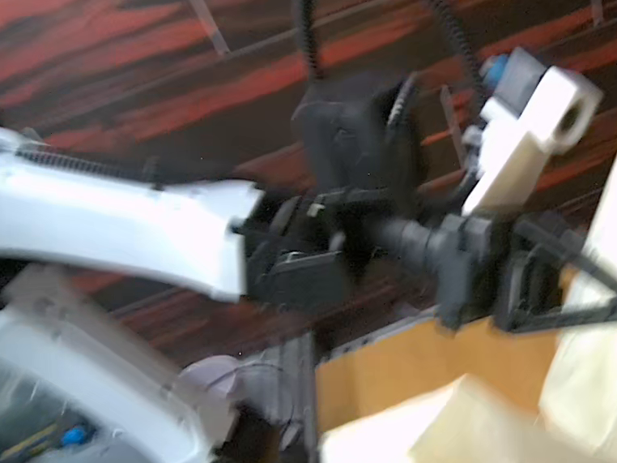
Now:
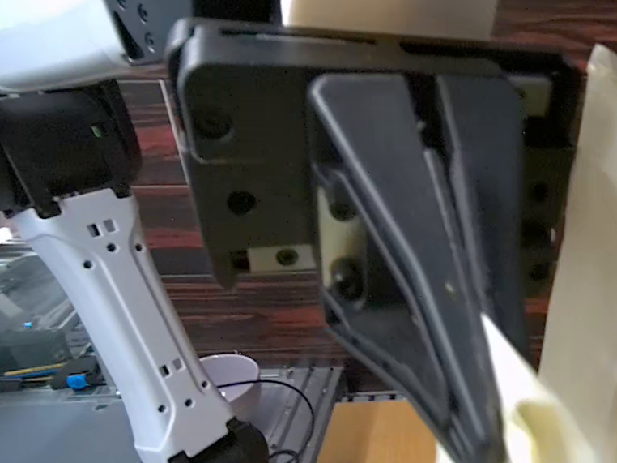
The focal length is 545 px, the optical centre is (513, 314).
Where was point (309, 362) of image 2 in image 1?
[279, 339]
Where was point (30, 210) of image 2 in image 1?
out of view
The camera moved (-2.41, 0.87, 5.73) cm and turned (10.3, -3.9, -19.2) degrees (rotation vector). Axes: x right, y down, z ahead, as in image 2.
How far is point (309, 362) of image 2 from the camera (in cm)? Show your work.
In image 1: (279, 339)
Lens distortion: small
Corrected for the turn = (279, 339) rotated by (-10.3, 3.9, 19.2) degrees = (307, 363)
Parallax in x = 307 - 309 = -2 px, too small to triangulate
Depth ~ 80.0 cm
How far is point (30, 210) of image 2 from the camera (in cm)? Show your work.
In image 1: out of view, so can't triangulate
Depth ~ 35.1 cm
